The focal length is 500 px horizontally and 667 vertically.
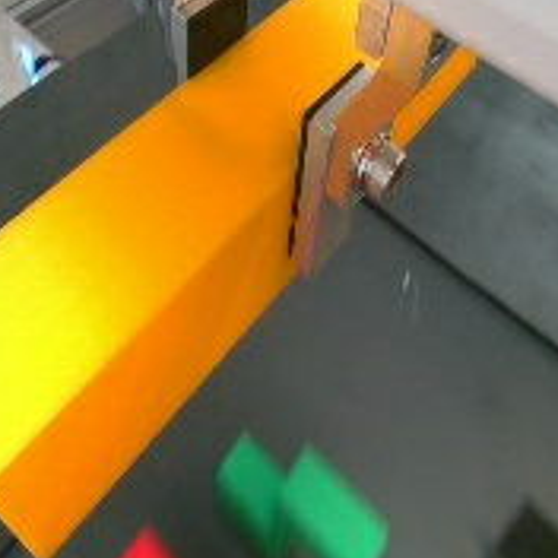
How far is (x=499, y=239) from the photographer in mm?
512

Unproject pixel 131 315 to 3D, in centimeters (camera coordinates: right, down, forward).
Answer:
(-3.2, 0.6, 10.6)

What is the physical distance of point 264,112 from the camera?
5.59 inches

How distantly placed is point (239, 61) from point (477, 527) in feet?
1.18

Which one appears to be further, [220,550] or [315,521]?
[220,550]

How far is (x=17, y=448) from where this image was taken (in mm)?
89

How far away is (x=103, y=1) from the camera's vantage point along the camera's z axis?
0.93 metres

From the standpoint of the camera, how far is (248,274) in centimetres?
13.6

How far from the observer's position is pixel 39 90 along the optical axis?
36.5cm

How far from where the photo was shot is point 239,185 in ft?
0.42

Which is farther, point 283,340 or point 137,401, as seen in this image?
point 283,340

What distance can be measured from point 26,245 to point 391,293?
43.4cm

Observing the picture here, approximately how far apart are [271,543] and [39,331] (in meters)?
0.29

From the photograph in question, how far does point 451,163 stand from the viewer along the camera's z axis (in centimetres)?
53.0

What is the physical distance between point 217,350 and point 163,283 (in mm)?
35

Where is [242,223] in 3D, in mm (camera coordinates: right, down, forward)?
(-9, -10, 122)

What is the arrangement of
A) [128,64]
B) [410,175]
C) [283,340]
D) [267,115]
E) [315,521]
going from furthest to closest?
[410,175] > [283,340] > [128,64] > [315,521] > [267,115]

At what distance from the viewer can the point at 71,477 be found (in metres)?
0.11

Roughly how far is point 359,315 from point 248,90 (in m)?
0.36

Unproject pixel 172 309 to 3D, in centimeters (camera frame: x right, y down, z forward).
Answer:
(-2.4, 0.5, 11.2)

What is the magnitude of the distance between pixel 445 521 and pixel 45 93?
0.40 meters

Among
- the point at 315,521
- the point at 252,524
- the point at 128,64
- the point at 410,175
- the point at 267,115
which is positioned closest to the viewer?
the point at 267,115
